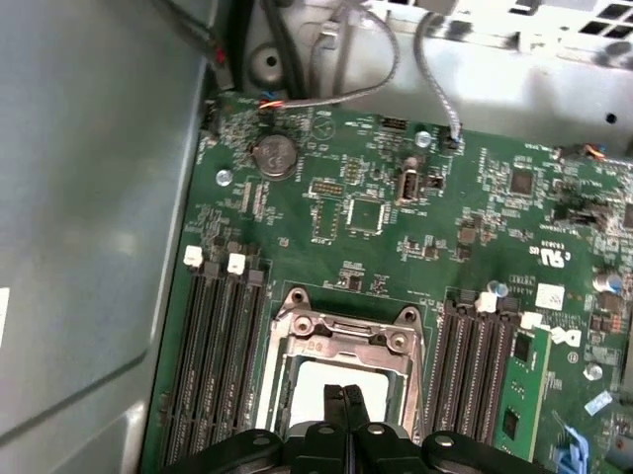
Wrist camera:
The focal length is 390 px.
the surface at (553, 61) observed depth ... 209mm
estimated depth of the surface at (230, 222) ... 195mm
the surface at (529, 38) observed depth ... 207mm
the surface at (102, 364) to the surface at (230, 222) dist ... 84mm
nearest to cam (the surface at (75, 182)|the surface at (113, 369)) ... The surface at (75, 182)
the surface at (101, 244) depth value ... 132mm
the surface at (102, 364) camera range ... 145mm
